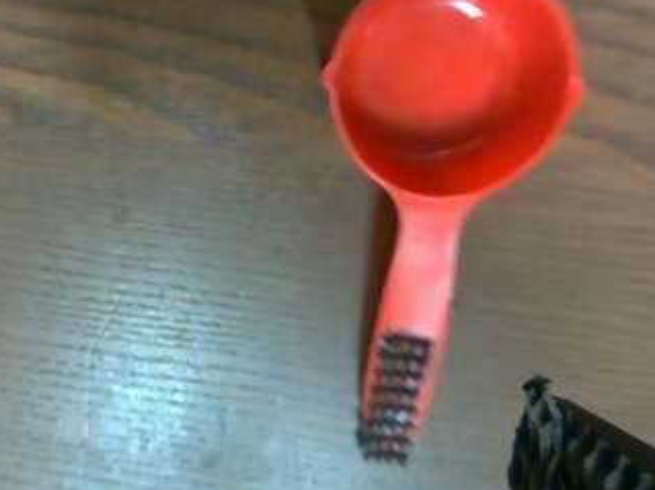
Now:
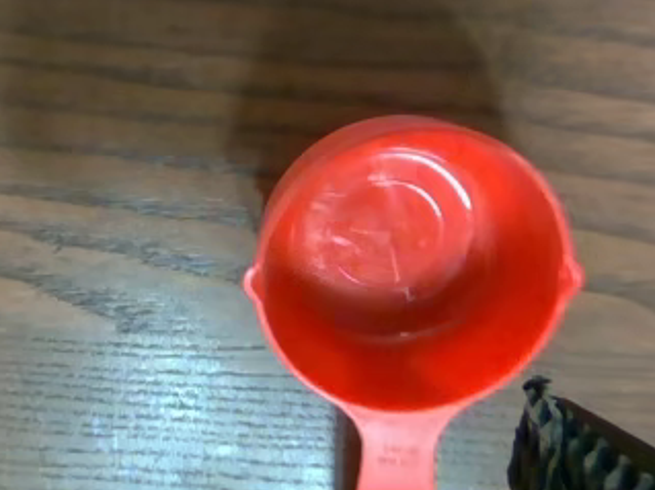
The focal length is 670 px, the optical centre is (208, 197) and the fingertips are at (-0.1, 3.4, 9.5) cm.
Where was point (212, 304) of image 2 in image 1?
[284, 124]
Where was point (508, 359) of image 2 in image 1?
[523, 156]
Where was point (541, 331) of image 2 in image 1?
[550, 131]
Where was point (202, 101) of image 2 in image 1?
out of view
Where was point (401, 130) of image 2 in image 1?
out of view
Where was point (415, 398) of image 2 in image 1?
[447, 189]
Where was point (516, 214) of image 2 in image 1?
[537, 40]
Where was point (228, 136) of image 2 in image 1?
out of view
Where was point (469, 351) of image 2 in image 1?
[490, 158]
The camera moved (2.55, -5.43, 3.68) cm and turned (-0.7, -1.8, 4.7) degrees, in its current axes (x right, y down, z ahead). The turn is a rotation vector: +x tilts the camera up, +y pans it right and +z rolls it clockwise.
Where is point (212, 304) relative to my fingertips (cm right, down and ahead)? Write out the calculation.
Same point in image 1: (284, 124)
Lens distortion: small
With the camera's turn undone = (284, 124) rotated by (0.7, 1.8, -4.7) degrees = (299, 109)
Parallax in y = 109 - 304 = -195 px
Pixels from centre = 109 - 197 = -88 px
Depth = (focal length * move down - pixels from centre * move ahead) / parallax = (670 * (-5.43) - (-88) * 3.68) / (-195) = (-3638.1 - (-323.84)) / (-195) = -3314.26 / (-195) = 17.0 cm
Right of the camera = (x - centre x) * depth / focal length = (212 - 208) * 17.0 / 670 = 0.1 cm
Down from the camera = (y - centre y) * depth / focal length = (304 - 197) * 17.0 / 670 = 2.7 cm
From the fingertips = (right, down, depth) - fingertips = (0.1, 2.7, 17.0) - (-0.1, 3.4, 9.5) = (0.2, -0.7, 7.5) cm
Would the fingertips close on that exact spot? no
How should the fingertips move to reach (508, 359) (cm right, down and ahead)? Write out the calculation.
Same point in image 1: (523, 156)
Lens distortion: small
With the camera's turn undone = (523, 156) rotated by (0.7, 1.8, -4.7) degrees = (545, 120)
Parallax in y = 120 - 359 = -239 px
Pixels from centre = 120 - 197 = -77 px
Depth = (focal length * move down - pixels from centre * move ahead) / parallax = (670 * (-5.43) - (-77) * 3.68) / (-239) = (-3638.1 - (-283.36)) / (-239) = -3354.74 / (-239) = 14.0 cm
Right of the camera = (x - centre x) * depth / focal length = (508 - 208) * 14.0 / 670 = 6.3 cm
Down from the camera = (y - centre y) * depth / focal length = (359 - 197) * 14.0 / 670 = 3.4 cm
From the fingertips = (right, down, depth) - fingertips = (6.3, 3.4, 14.0) - (-0.1, 3.4, 9.5) = (6.4, 0.0, 4.5) cm
Would the fingertips close on that exact spot? no
